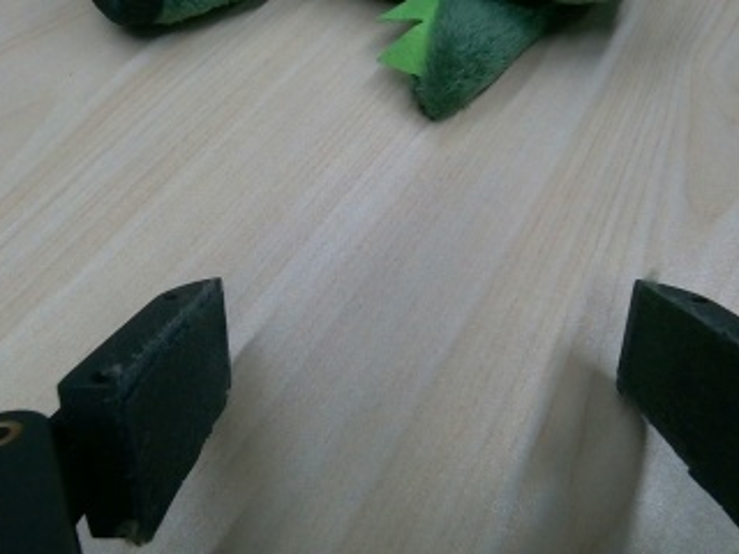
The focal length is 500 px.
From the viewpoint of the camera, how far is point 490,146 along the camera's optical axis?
133 mm

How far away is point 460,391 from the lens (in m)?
0.10

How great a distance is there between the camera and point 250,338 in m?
0.11

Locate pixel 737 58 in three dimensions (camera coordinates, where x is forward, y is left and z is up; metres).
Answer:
(0.148, -0.111, 0.066)

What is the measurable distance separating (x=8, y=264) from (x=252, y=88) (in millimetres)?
77

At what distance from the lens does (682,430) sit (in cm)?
7.5

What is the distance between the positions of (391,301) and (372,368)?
0.02 metres

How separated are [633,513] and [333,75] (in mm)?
131

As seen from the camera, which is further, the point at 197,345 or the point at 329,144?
the point at 329,144

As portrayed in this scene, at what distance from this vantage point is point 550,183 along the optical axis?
127 millimetres

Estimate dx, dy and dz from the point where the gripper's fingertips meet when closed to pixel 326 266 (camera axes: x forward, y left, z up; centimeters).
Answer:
(0.3, 2.2, 1.0)

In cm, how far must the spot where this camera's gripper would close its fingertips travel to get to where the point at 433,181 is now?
3.5

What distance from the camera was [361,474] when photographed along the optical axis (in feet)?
0.31

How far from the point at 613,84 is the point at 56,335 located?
0.16 metres

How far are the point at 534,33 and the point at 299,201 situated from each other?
0.09m

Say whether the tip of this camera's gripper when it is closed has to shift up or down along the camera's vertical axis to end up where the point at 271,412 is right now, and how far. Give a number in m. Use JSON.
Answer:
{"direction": "down", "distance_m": 0.020}

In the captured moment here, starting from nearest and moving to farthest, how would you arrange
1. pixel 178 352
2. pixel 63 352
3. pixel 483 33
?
pixel 178 352 < pixel 63 352 < pixel 483 33

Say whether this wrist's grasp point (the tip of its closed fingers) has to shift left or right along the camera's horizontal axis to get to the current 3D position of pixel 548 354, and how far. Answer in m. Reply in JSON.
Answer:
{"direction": "right", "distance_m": 0.026}

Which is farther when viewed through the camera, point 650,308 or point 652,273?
point 652,273

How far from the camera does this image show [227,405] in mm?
102

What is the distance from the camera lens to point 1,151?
0.14 metres

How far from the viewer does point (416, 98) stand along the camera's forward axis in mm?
142

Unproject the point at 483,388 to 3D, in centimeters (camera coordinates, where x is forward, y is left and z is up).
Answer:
(10.2, -2.4, -2.3)

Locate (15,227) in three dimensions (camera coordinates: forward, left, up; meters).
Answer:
(0.123, 0.086, 0.012)

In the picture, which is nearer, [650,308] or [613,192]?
[650,308]

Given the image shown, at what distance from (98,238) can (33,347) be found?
2.8 centimetres

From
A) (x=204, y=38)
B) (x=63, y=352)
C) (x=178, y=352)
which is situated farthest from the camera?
(x=204, y=38)
